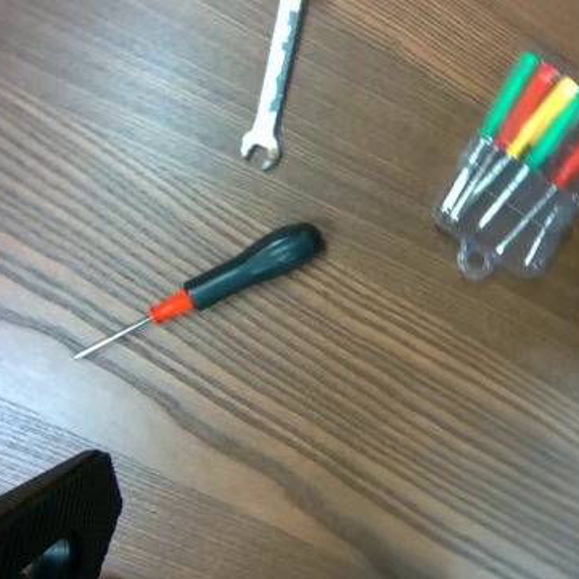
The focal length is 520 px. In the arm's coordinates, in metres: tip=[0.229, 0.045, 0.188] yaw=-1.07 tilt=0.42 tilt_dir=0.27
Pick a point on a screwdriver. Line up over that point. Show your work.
Screwdriver: at (285, 250)
Where the gripper would land: (328, 333)
Error right in the picture ~ -0.024 m
Error up in the picture ~ 0.046 m
Picture right, in the arm's axes = (cos(yaw), sin(yaw)) = (cos(-1.07), sin(-1.07)) = (0.480, -0.877)
Picture up, in the arm's axes = (-sin(yaw), cos(yaw)) = (0.877, 0.480)
Move = error right * picture right + error up * picture up = -0.024 * (0.480, -0.877) + 0.046 * (0.877, 0.480) = (0.029, 0.043) m
Target = tip + move = (0.229, 0.045) + (0.029, 0.043) = (0.258, 0.088) m
Length of the move = sqrt(0.029**2 + 0.043**2) = 0.052 m
Already lined up (within 0.02 m)? 0.052 >= 0.02, so no
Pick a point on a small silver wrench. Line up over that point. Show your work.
Small silver wrench: at (262, 135)
Where the gripper would land: (328, 333)
Error right in the picture ~ -0.036 m
Error up in the picture ~ 0.109 m
Picture right, in the arm's axes = (cos(yaw), sin(yaw)) = (cos(-1.07), sin(-1.07)) = (0.480, -0.877)
Picture up, in the arm's axes = (-sin(yaw), cos(yaw)) = (0.877, 0.480)
Move = error right * picture right + error up * picture up = -0.036 * (0.480, -0.877) + 0.109 * (0.877, 0.480) = (0.078, 0.084) m
Target = tip + move = (0.229, 0.045) + (0.078, 0.084) = (0.307, 0.129) m
Length of the move = sqrt(0.078**2 + 0.084**2) = 0.115 m
Already lined up (within 0.02 m)? 0.115 >= 0.02, so no
